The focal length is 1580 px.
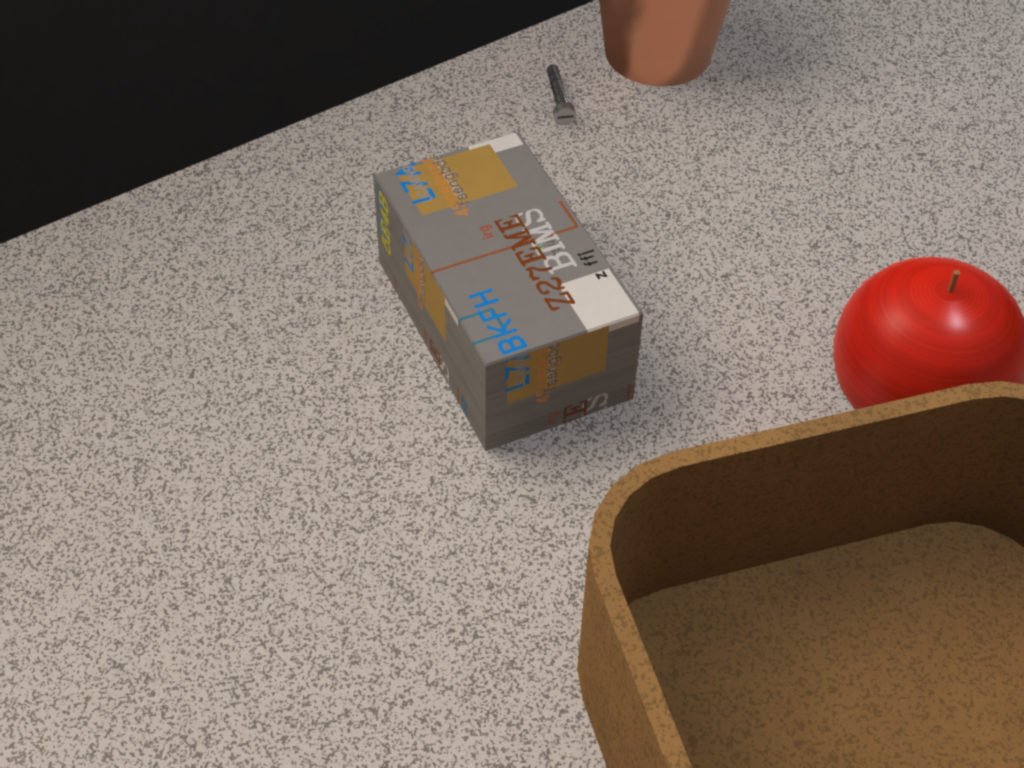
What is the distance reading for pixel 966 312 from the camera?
601mm

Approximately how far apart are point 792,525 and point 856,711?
7.1 centimetres

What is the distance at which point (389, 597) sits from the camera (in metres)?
0.597

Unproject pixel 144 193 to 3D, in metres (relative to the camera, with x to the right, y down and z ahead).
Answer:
(-0.171, -0.089, 0.736)

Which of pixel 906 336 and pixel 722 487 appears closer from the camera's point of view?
pixel 722 487

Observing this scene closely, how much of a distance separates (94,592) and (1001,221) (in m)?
0.436

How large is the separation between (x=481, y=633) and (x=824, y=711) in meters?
0.127

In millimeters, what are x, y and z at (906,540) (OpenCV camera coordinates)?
(153, 61, 613)

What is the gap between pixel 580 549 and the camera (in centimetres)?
61.2

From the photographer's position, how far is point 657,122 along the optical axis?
773mm

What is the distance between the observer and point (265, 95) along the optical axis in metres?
0.923

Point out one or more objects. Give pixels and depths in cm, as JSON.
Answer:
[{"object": "bolt", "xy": [562, 106], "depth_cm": 76.3}]

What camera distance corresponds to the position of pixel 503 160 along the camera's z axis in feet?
2.211

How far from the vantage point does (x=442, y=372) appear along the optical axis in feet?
2.183

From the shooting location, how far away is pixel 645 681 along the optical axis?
1.591 ft

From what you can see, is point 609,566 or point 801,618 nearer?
point 609,566

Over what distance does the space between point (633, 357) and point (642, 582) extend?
0.099 metres

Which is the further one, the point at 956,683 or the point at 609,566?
the point at 956,683
